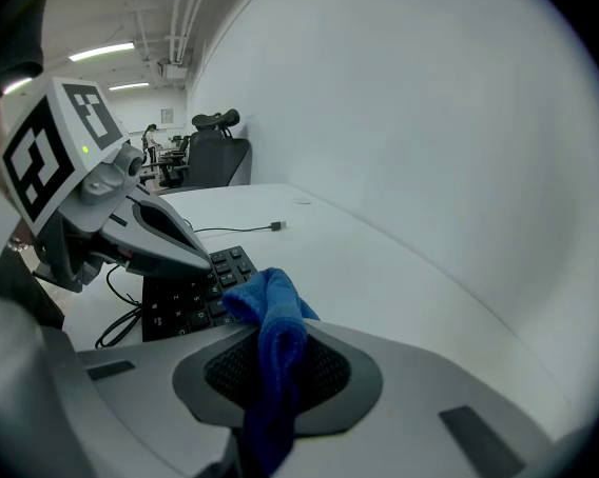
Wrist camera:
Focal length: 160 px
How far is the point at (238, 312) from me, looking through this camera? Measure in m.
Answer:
About 0.099 meters from the camera.
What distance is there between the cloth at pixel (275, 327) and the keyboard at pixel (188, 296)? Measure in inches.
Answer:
Straight line: 4.3 inches.
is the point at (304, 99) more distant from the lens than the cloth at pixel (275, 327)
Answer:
yes
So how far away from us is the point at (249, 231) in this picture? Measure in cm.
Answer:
The camera is 29.1 centimeters from the point at (249, 231).
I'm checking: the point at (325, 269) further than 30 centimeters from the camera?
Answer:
no
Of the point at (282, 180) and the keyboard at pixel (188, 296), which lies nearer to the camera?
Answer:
Going with the keyboard at pixel (188, 296).
